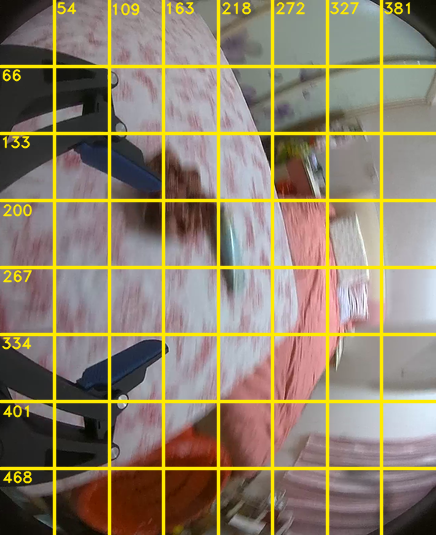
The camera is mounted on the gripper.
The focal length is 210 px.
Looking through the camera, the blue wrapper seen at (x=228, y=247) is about 9.3 inches away.
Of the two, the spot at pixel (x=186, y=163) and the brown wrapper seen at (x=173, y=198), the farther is the spot at pixel (x=186, y=163).
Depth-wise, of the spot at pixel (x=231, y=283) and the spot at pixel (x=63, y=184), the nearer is the spot at pixel (x=63, y=184).
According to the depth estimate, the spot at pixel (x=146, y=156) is 7.0 inches from the camera.
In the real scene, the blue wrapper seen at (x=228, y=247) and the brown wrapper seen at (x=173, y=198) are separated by 3.9 inches, point to point.
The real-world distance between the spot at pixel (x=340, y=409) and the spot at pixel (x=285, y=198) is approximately 105.9 inches.
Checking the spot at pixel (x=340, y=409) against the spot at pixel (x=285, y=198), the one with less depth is the spot at pixel (x=285, y=198).
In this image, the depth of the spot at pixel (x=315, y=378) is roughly 49.2 inches.
